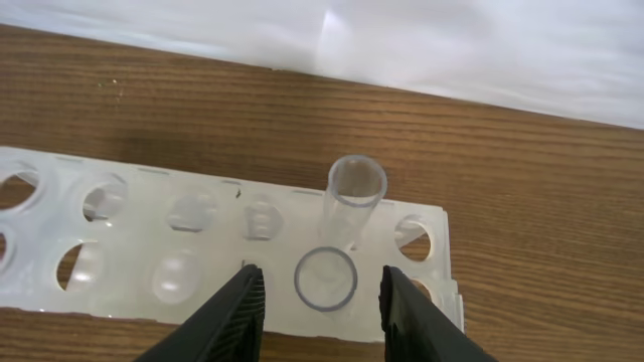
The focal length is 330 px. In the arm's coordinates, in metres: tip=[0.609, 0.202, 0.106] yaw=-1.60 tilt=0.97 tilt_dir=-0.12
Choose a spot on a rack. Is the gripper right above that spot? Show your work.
Rack: pixel (202, 252)
Going straight down, the gripper lands at: (312, 296)
Offset right in the image: about -0.041 m
Offset up in the image: about 0.013 m
Image right, in the arm's axes = (cos(yaw), sin(yaw)) = (cos(-1.60), sin(-1.60)) = (-0.029, -1.000)
Image up, in the arm's axes = (-sin(yaw), cos(yaw)) = (1.000, -0.029)
Move = offset right * image right + offset up * image up = -0.041 * (-0.029, -1.000) + 0.013 * (1.000, -0.029) = (0.014, 0.041) m
Target = tip + move = (0.609, 0.202) + (0.014, 0.041) = (0.623, 0.243) m
Distance to move = sqrt(0.014^2 + 0.041^2) = 0.043 m
Lined up (within 0.02 m)? 0.043 >= 0.02, so no
